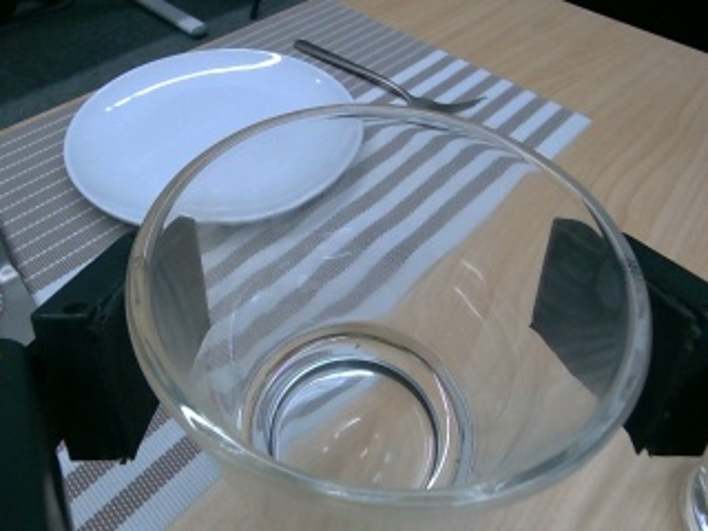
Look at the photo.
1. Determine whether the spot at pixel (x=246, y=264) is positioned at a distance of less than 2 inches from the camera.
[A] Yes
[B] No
B
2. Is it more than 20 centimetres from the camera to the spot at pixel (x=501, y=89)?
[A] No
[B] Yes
B
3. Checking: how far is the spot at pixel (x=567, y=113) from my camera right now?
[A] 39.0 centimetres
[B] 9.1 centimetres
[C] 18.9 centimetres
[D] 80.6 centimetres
A
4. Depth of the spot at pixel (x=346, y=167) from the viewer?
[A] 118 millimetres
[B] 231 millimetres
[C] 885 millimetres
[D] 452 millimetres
A
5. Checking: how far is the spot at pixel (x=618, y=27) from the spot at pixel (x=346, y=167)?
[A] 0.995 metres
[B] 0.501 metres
B
